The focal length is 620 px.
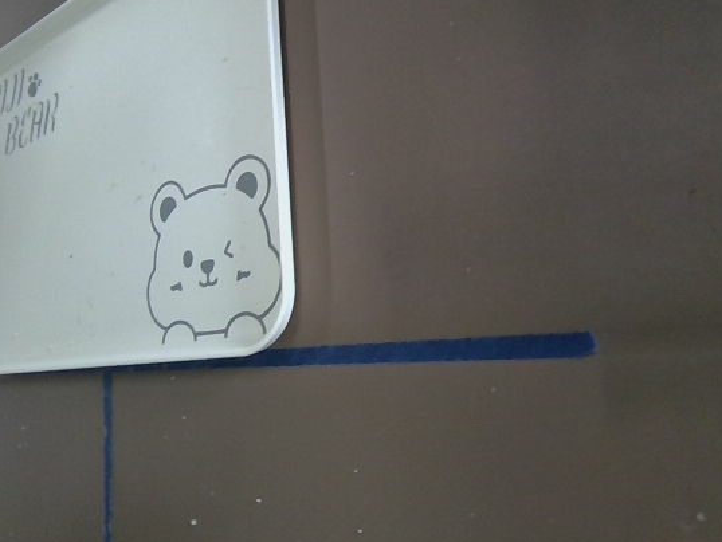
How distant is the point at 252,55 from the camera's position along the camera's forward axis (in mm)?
355

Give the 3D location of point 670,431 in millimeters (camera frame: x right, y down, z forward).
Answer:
(110, 57, 221)

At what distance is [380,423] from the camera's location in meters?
0.29

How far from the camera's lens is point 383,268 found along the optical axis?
297 millimetres

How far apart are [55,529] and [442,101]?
15.95 inches

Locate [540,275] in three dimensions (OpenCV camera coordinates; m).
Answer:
(0.073, 0.002, 0.252)

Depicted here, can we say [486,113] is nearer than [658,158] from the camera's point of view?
No

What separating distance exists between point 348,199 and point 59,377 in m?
0.28

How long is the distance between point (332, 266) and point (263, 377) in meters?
0.07

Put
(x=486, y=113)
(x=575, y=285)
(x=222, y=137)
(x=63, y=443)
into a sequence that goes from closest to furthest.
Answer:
(x=575, y=285), (x=486, y=113), (x=222, y=137), (x=63, y=443)

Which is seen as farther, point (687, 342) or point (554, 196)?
point (554, 196)

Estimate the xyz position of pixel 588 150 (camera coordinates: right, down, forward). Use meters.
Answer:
(0.090, -0.047, 0.243)

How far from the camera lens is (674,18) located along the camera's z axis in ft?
0.75

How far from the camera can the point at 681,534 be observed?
21.7cm

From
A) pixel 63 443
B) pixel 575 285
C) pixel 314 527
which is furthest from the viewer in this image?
pixel 63 443

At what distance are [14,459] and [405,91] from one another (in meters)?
0.42

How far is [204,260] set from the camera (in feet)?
1.21

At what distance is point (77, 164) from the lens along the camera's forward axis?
45.9 centimetres

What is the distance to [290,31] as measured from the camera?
1.119 feet

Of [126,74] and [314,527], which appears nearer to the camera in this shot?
[314,527]

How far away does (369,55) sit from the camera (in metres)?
0.31

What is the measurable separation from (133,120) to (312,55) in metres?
0.16

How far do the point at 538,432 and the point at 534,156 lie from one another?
0.11 m
